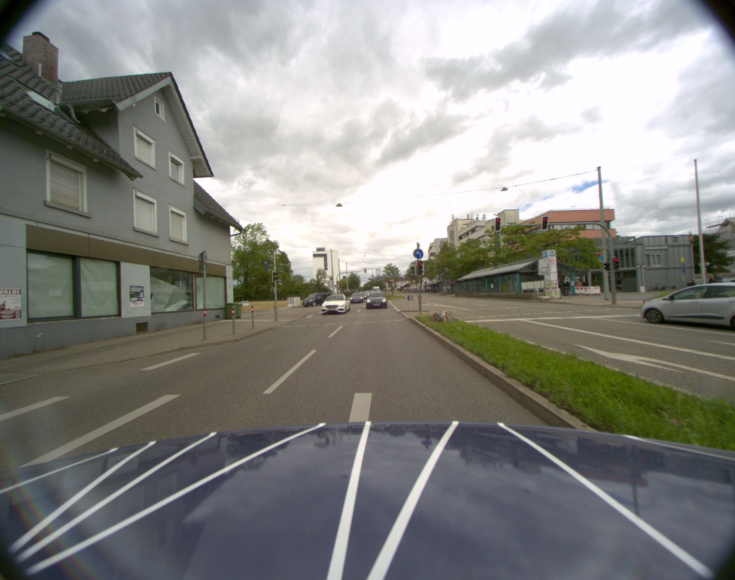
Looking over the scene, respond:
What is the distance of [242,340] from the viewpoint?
9.44 meters

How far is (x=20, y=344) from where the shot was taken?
7.02m

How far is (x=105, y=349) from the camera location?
8285 millimetres

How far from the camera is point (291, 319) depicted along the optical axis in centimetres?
1667

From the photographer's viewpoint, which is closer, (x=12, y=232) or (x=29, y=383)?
(x=29, y=383)

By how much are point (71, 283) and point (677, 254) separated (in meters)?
65.5

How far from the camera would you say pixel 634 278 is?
40.9 meters

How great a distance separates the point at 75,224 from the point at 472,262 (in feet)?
198

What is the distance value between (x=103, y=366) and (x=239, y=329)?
237 inches

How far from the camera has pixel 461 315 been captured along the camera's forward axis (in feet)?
51.2

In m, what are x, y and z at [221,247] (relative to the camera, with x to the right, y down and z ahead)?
(-9.34, -2.87, 16.40)

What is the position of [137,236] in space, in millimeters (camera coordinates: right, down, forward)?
(-9527, -2304, 10641)

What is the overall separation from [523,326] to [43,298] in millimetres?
16577

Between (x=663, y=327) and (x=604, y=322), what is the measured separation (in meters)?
1.69

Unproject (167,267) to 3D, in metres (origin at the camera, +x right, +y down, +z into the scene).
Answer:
(-9.40, -1.17, 12.06)

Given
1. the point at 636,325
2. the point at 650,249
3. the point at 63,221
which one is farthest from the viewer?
the point at 650,249

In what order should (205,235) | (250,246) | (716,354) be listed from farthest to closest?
(250,246), (205,235), (716,354)

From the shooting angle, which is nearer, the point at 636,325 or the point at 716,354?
the point at 716,354

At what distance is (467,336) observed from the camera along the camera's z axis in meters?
7.51

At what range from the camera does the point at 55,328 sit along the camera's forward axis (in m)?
7.81

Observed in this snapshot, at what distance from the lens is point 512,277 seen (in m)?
35.9

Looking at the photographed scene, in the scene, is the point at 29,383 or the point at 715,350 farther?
the point at 715,350

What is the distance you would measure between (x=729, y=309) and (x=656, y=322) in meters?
2.06
